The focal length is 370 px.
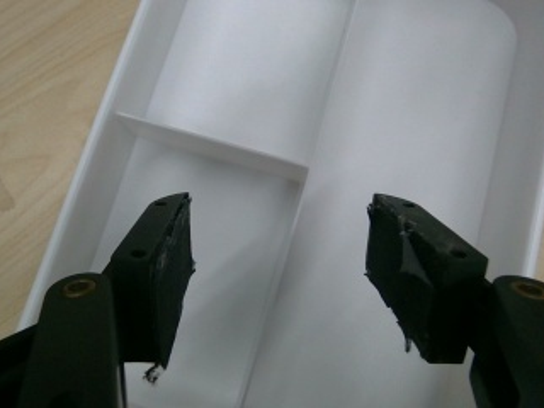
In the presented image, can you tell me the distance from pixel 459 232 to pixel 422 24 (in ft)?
0.32

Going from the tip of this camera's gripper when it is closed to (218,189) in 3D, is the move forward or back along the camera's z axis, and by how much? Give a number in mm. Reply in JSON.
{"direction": "forward", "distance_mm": 47}

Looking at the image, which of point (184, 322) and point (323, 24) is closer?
point (184, 322)

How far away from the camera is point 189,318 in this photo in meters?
0.15

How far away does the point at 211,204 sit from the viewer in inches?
6.29

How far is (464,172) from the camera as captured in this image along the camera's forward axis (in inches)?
6.56

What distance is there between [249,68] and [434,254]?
12.5 centimetres

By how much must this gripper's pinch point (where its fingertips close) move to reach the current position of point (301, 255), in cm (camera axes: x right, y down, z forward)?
(1.0, 1.5, 4.5)

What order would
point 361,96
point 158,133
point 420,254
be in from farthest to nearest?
point 361,96, point 158,133, point 420,254

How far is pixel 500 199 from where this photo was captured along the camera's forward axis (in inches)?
6.12

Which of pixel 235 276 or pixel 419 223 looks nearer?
pixel 419 223

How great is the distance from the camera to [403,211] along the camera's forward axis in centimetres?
9.2

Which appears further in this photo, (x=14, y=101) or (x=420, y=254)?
(x=14, y=101)

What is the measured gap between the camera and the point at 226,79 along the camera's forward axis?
168 millimetres

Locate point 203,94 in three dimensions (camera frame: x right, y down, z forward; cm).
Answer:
(-3.2, -5.0, 16.7)

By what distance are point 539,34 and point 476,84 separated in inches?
1.19

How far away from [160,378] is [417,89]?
16.9 centimetres

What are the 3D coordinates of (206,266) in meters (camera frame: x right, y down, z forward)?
(-0.028, 0.026, 0.156)

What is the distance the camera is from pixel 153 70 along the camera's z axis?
0.16 metres

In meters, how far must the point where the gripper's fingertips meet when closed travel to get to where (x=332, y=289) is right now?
0.06

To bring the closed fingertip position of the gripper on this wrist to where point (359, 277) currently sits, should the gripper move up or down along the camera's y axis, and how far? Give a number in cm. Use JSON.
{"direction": "down", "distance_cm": 2.4}

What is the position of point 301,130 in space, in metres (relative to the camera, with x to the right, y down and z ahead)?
(0.013, -0.033, 0.166)

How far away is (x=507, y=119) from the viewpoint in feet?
0.55

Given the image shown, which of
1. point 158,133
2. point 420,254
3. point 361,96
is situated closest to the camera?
point 420,254

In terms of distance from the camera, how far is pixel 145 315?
0.235 feet

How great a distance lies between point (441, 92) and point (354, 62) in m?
0.04

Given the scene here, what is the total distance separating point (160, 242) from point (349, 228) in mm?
101
